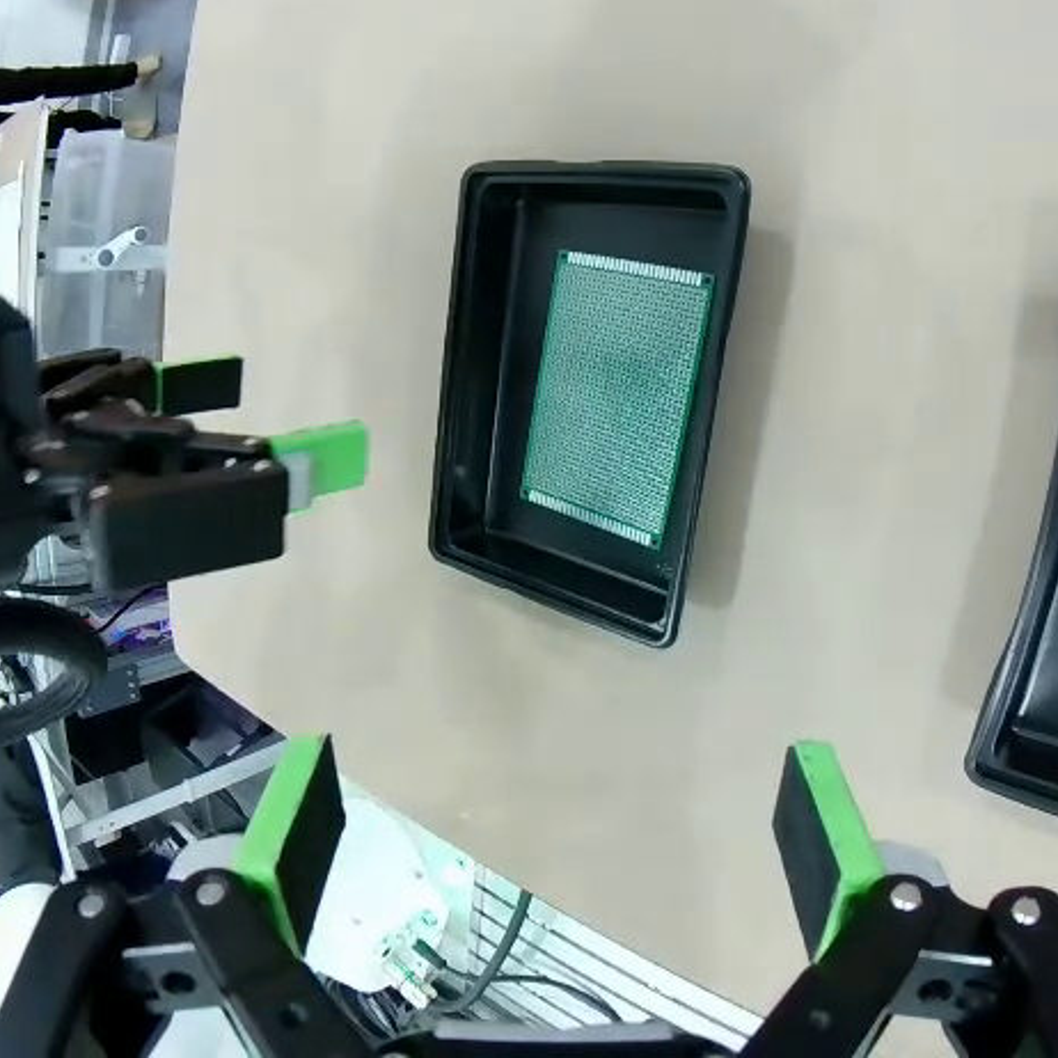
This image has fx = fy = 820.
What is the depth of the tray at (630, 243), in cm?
34.9
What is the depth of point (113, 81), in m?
2.13
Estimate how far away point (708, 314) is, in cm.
32.2
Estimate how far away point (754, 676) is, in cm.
33.9
